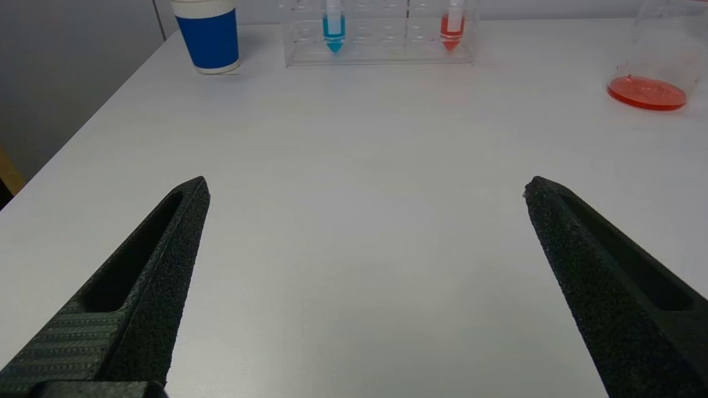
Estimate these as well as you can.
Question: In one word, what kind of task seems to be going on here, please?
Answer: Labwork

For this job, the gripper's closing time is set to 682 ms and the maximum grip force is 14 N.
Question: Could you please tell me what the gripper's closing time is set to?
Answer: The gripper's closing time is set to 682 ms.

Question: What's the depth of the spot at (589, 120) in this frame? A rough figure will do.
Answer: Estimated at 16 inches.

Question: Determine whether the worktop at (345, 164) is located at a distance greater than 7 inches from the camera. Return a boolean.
Answer: true

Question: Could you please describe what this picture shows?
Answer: A robot gripper's two dark fingers reach over a white table, with a paper cup, a clear rack holding two tubes of blue and red liquid, and a clear container with some red liquid towards the back.

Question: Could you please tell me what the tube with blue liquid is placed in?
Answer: A clear rack

